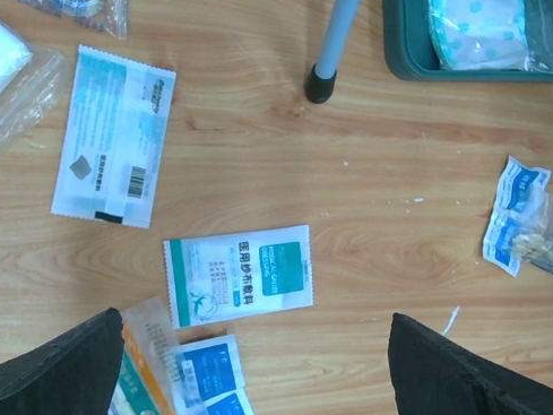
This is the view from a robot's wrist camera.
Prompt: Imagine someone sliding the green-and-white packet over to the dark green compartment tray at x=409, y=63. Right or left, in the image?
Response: right

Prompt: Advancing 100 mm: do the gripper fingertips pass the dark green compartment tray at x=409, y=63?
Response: No.

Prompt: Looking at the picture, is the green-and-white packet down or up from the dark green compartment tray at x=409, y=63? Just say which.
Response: down

